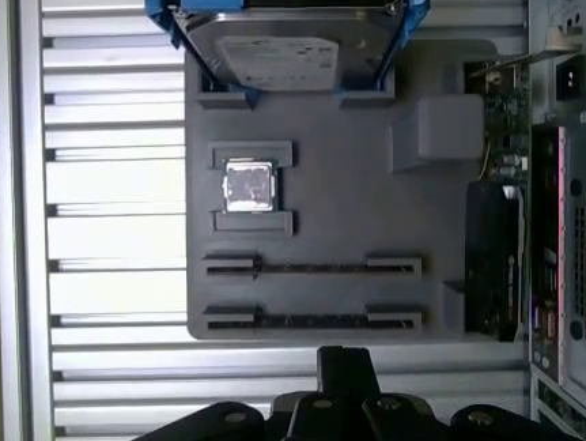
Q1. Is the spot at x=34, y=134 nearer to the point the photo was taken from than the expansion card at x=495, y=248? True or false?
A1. false

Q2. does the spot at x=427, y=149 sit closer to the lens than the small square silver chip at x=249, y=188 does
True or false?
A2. true

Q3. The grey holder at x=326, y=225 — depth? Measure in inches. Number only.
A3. 14.6

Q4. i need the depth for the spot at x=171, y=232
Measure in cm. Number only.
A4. 38.2

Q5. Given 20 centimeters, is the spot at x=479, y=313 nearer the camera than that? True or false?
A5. false

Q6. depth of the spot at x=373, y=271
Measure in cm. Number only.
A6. 35.9

